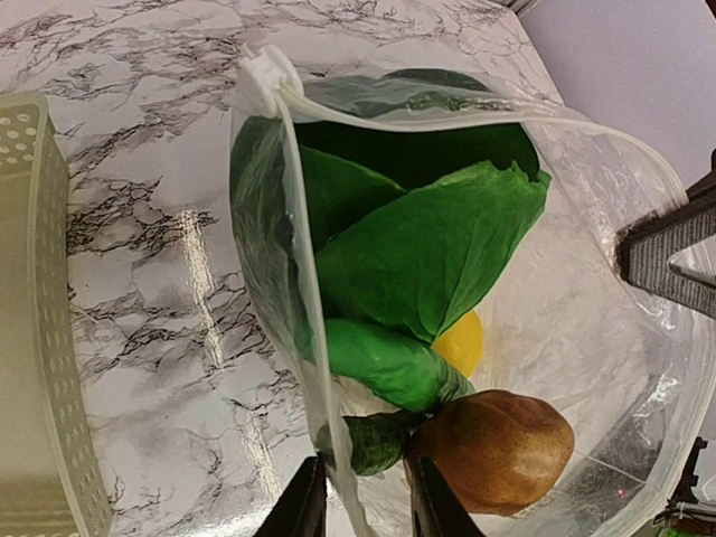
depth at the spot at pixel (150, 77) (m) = 0.262
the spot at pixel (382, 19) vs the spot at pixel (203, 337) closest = spot at pixel (203, 337)
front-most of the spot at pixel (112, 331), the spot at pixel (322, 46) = spot at pixel (112, 331)
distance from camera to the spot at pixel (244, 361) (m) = 0.260
